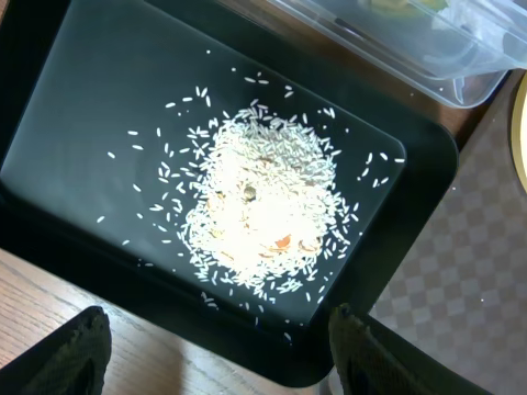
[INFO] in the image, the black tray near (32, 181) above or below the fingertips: Above.
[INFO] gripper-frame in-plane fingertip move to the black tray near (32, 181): 13.0 centimeters to the left / 2.8 centimeters down.
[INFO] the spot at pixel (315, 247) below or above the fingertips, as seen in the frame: Above.
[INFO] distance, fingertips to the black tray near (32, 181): 20.7 centimeters.
